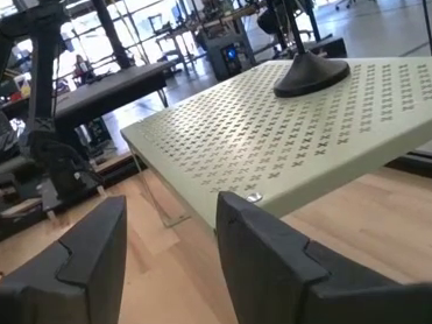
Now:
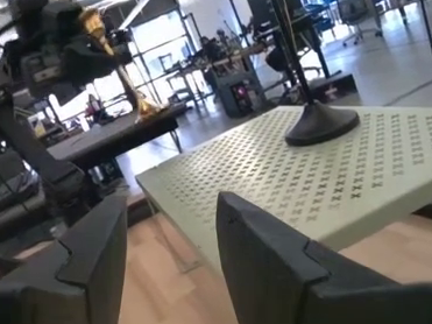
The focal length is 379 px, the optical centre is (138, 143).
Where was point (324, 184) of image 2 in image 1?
[311, 132]
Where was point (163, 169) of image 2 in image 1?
[149, 123]
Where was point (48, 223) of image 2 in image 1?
[34, 180]
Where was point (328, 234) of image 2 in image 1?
[315, 177]
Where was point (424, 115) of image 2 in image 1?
[416, 65]
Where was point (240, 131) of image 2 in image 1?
[228, 84]
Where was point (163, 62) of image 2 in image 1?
[153, 23]
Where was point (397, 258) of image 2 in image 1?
[378, 210]
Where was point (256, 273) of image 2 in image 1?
on the gripper
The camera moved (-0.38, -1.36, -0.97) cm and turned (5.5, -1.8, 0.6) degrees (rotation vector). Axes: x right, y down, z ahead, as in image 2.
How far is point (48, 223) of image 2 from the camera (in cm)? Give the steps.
Match in image 1: (34, 180)
Lens distortion: small
Without the rotation = (34, 180) rotated by (-5.5, 1.8, -0.6) degrees = (46, 218)
Shift in y = 218 - 223 = -5 px, too small to triangulate
Estimated depth ≈ 106.3 cm
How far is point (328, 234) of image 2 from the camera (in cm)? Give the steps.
Match in image 1: (315, 177)
Lens distortion: small
Without the rotation = (315, 177) rotated by (-5.5, 1.8, -0.6) degrees = (333, 213)
Shift in y = 213 - 234 = -21 px
Pixels from centre = 213 - 143 = 70 px
Depth = (focal length * move down - pixels from centre * move ahead) / shift = (379 * (-1.36) - 70 * (-0.97)) / (-21) = (-515.44 - (-67.9)) / (-21) = -447.54 / (-21) = 21.3 cm
